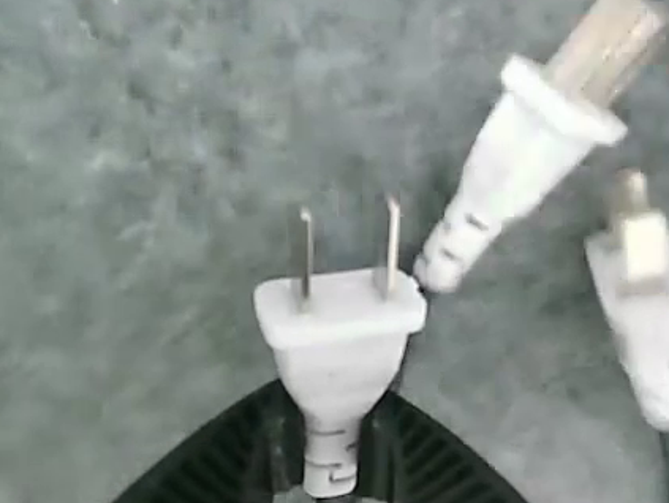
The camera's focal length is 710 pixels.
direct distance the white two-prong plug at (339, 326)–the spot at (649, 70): 70 millimetres
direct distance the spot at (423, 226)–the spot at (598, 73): 39 millimetres
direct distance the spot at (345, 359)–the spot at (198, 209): 36 millimetres
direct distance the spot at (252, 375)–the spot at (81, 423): 33 millimetres
